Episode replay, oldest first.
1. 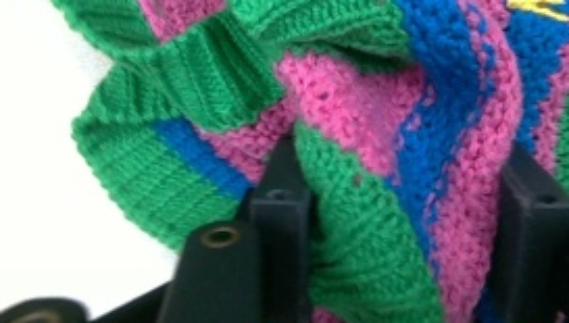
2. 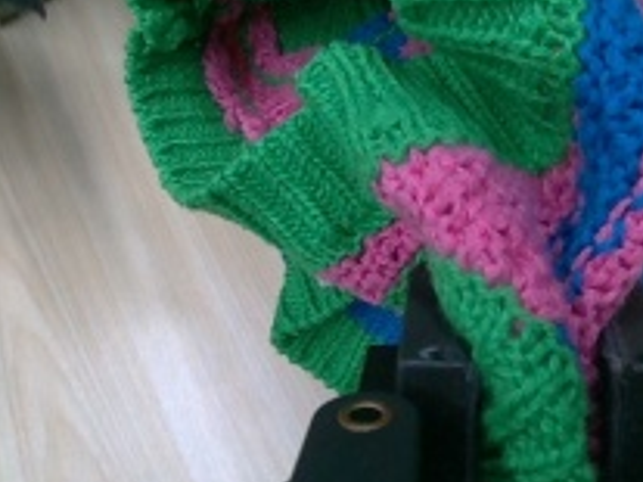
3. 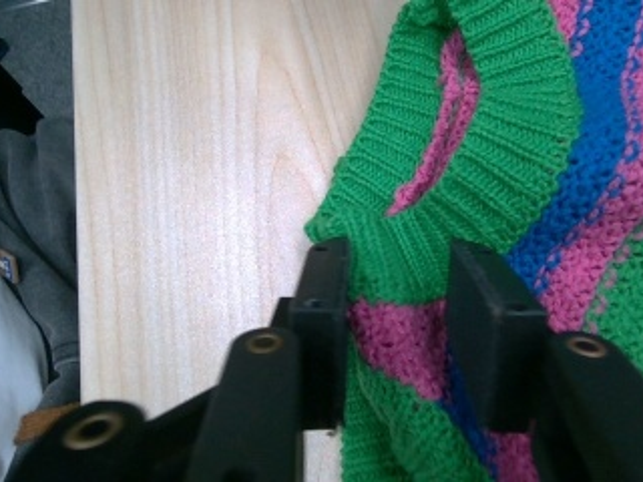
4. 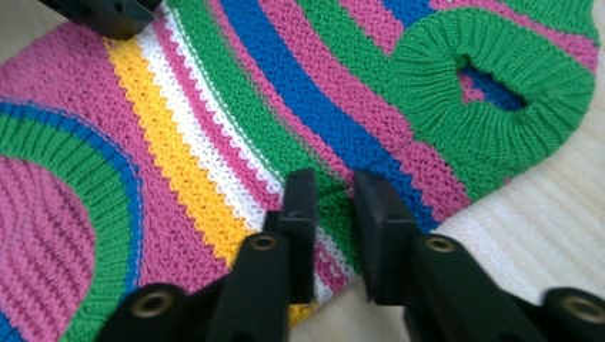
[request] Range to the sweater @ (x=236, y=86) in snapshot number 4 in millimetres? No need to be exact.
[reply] Approx. 105 mm
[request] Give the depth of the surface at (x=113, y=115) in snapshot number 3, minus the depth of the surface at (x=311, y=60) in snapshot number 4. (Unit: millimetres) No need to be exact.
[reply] 50 mm
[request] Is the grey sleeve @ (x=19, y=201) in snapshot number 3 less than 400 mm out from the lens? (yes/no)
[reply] Yes
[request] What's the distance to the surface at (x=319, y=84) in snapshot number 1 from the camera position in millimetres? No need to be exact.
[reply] Approx. 77 mm
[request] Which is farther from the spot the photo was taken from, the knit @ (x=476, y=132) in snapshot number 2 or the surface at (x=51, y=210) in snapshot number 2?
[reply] The surface at (x=51, y=210) in snapshot number 2
